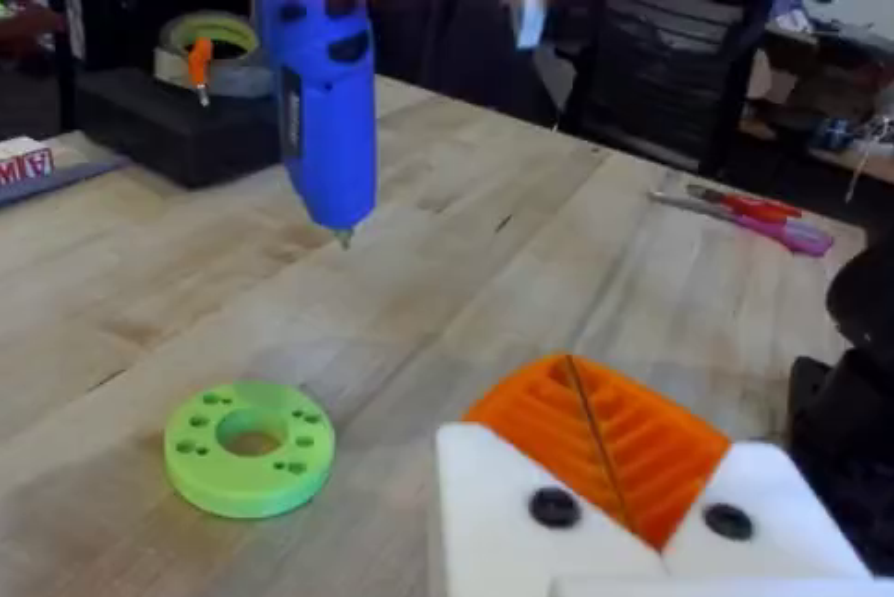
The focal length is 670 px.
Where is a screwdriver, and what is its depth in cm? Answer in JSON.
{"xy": [322, 106], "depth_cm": 29.0}
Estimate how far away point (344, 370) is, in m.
0.449
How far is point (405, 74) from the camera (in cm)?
170.8
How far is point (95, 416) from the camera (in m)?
0.380
